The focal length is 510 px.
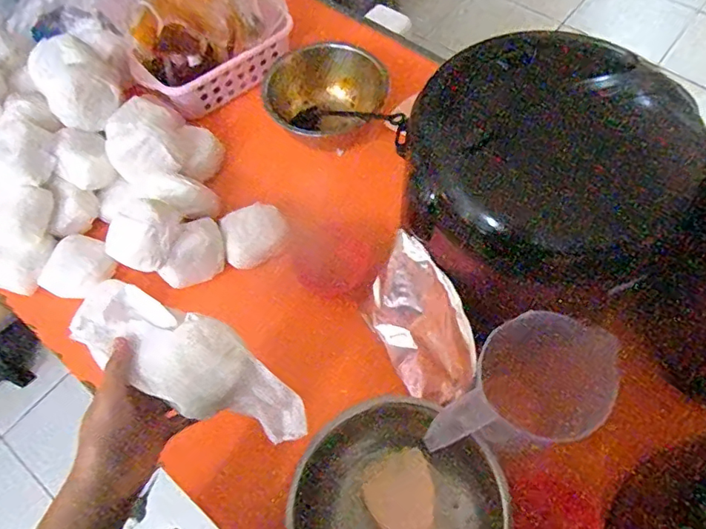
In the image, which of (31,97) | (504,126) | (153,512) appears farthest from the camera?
(31,97)

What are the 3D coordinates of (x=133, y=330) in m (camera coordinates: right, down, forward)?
(-0.197, 0.059, 0.459)

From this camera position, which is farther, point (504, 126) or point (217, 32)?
point (217, 32)

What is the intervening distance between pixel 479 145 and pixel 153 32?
0.48 m

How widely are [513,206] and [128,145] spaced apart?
48.9cm

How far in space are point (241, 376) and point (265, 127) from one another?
0.42m

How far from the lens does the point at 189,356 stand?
44.6 centimetres

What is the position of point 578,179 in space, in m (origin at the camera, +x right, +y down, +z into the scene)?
(0.201, -0.076, 0.458)

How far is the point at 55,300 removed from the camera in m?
0.65

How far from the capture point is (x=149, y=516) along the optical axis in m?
0.42

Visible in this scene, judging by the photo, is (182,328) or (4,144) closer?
(182,328)

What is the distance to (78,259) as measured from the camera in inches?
25.69

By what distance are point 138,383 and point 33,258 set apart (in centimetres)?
34.4

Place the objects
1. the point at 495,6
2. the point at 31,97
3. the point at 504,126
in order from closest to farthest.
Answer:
1. the point at 504,126
2. the point at 31,97
3. the point at 495,6

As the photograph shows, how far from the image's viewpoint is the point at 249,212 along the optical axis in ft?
2.19

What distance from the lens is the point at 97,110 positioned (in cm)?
72.4

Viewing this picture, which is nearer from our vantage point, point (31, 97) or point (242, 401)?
point (242, 401)

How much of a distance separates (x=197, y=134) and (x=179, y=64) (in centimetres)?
9.7

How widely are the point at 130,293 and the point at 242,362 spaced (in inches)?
4.71

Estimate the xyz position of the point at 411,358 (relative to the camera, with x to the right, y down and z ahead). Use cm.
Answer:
(6.4, 10.4, 56.4)

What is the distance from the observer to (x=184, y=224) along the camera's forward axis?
0.63 meters

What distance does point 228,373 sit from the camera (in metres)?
0.45

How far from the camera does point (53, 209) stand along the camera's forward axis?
67.6 centimetres
